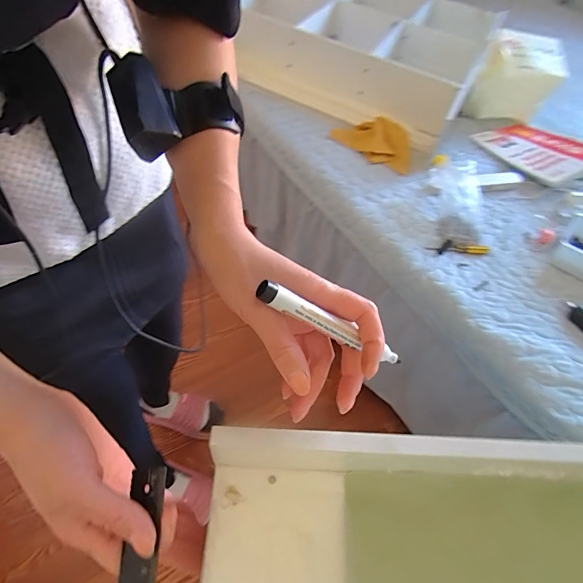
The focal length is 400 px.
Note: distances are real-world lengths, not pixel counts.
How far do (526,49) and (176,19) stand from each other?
130.3 cm

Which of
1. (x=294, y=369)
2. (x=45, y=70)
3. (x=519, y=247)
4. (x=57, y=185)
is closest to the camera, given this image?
(x=294, y=369)

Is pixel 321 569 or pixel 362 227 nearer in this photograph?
pixel 321 569

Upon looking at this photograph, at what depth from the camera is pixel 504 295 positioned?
783 millimetres

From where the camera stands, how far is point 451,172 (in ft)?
2.898

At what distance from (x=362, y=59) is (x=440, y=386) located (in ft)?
3.054

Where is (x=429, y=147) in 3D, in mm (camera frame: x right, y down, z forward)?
(372, -389, 1066)

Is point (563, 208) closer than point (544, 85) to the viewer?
Yes

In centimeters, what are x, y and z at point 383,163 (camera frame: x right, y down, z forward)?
(23.7, -32.9, 101.9)

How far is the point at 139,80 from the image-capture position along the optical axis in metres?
0.264

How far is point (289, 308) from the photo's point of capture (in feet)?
0.808

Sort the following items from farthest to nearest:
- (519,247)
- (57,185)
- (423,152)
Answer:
(423,152) > (519,247) > (57,185)

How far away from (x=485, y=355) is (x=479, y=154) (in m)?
0.618

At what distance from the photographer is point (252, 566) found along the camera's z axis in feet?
0.837

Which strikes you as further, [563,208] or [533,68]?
[533,68]

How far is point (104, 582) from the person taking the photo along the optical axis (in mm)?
808

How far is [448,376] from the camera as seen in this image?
0.769 m

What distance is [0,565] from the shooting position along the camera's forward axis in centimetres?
82.2

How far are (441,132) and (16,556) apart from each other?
1.417 meters

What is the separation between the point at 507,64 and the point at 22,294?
1339mm

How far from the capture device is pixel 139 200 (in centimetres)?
44.9

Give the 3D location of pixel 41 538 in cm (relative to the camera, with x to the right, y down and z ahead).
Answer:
(-54.1, 53.4, 85.7)

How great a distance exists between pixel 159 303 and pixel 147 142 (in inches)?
13.83
